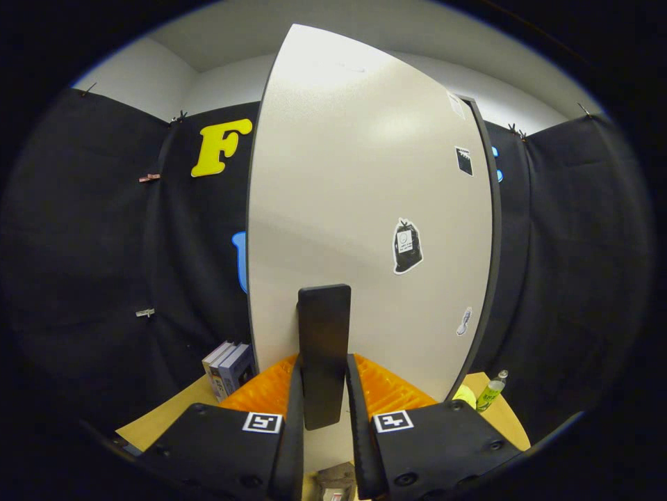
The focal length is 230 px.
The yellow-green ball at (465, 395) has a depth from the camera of 43.9 centimeters.
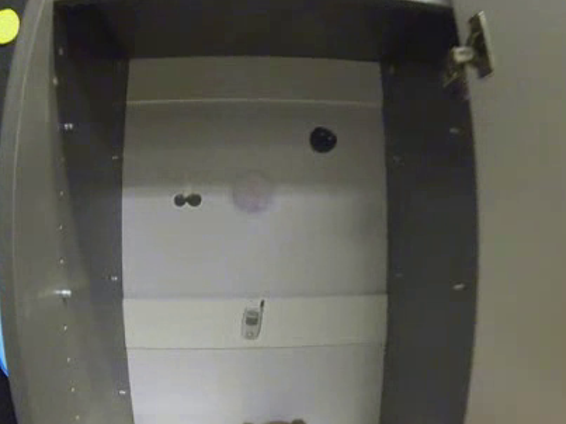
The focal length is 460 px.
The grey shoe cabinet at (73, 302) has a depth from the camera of 36.5 centimeters.
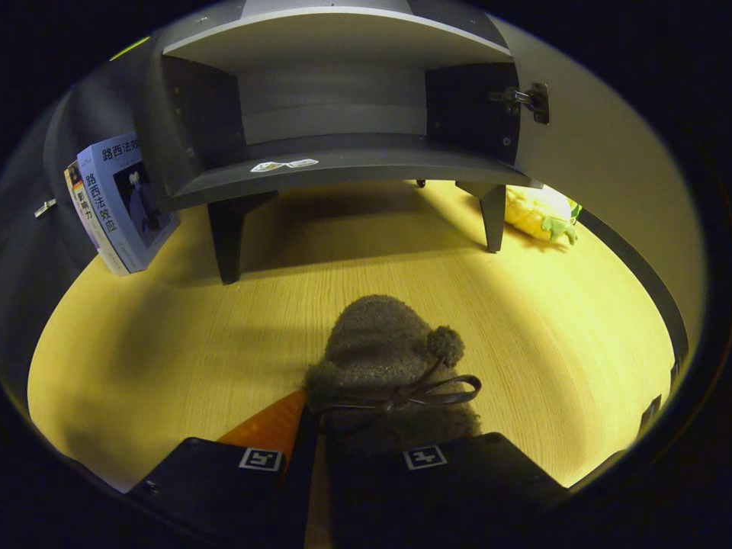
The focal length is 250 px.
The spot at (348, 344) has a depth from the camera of 15.2 centimeters.
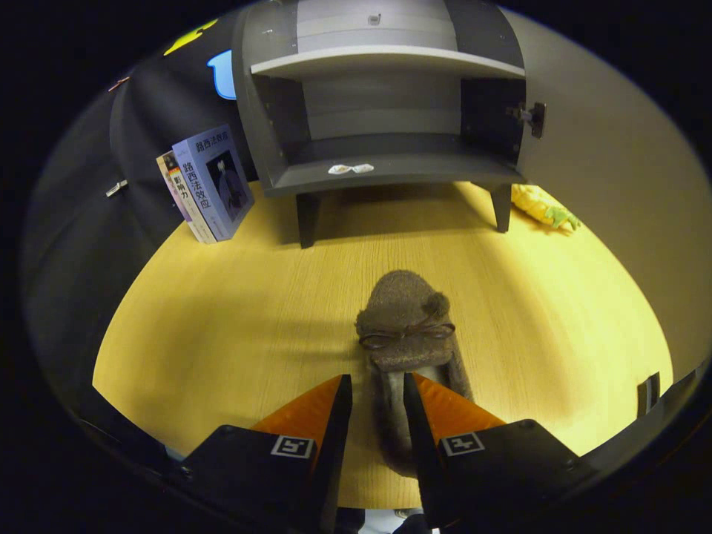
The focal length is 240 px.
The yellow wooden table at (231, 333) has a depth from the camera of 27.1 centimeters.
